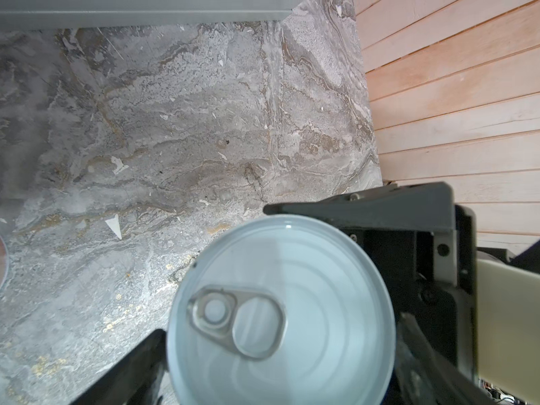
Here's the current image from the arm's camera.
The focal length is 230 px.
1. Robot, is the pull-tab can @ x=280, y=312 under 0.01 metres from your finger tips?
no
